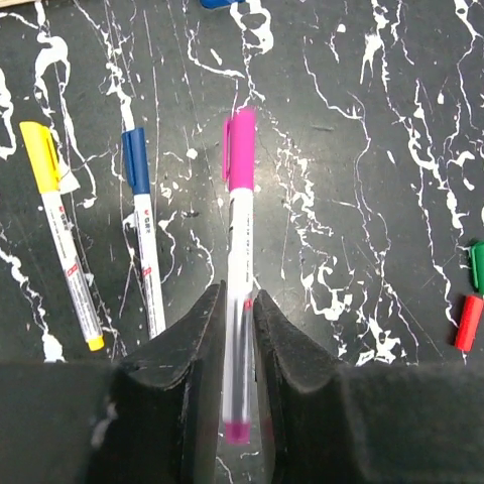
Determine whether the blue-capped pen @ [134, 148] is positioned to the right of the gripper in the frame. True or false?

False

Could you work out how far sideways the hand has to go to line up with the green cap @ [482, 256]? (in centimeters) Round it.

Right 18 cm

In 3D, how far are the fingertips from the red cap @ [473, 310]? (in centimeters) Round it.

23 cm

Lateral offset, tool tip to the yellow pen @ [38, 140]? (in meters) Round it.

Left 0.12 m

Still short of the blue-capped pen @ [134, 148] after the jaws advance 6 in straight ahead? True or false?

False

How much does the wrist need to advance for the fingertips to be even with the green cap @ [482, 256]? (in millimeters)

103 mm

